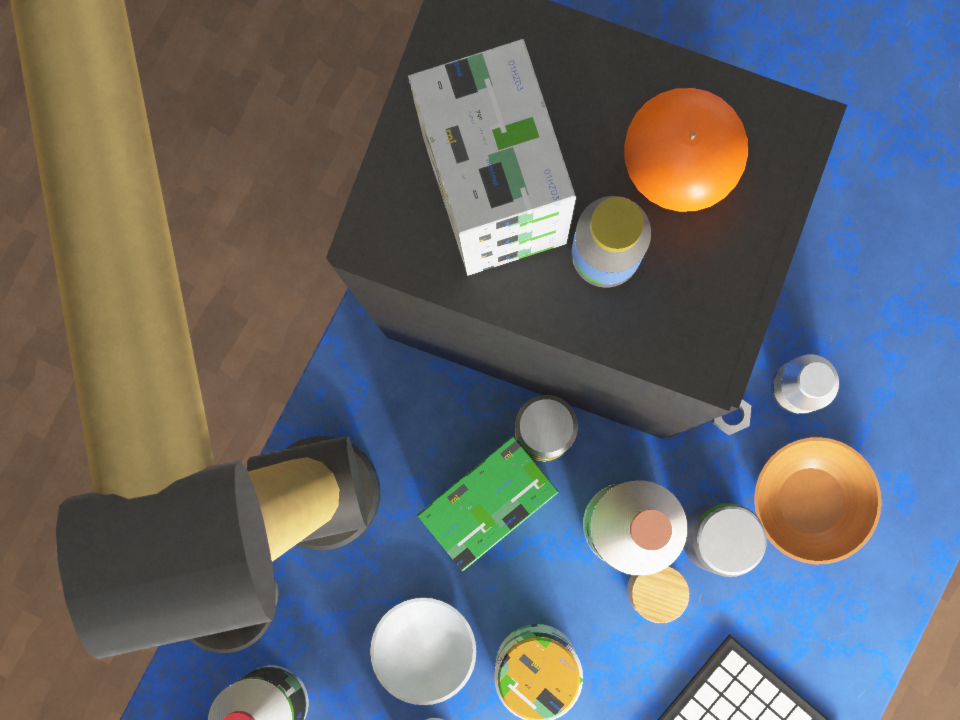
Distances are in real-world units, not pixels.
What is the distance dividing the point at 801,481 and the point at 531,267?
21.56 inches

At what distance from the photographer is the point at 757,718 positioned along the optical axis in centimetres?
148.7

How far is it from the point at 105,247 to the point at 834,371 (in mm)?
806

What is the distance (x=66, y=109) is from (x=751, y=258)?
17.54 inches

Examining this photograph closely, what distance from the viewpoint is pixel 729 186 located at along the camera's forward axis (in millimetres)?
1017

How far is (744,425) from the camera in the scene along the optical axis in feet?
4.94

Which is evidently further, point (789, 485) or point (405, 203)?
point (789, 485)

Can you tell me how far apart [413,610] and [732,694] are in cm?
29.6

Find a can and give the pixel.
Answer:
[546,427]

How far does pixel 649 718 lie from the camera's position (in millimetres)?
1503

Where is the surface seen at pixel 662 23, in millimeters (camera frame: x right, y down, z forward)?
(171, -316, 1557)

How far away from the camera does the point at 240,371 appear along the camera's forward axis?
235.5cm

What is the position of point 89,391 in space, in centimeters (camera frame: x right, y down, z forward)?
(-18.9, 1.5, 80.3)

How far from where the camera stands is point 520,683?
1387 millimetres

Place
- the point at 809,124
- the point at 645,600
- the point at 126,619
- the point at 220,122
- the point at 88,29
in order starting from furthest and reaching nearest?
the point at 220,122 > the point at 645,600 > the point at 809,124 > the point at 88,29 > the point at 126,619

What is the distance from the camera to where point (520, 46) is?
0.91 meters

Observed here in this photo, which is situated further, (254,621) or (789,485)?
(789,485)

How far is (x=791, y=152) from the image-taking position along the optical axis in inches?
42.00
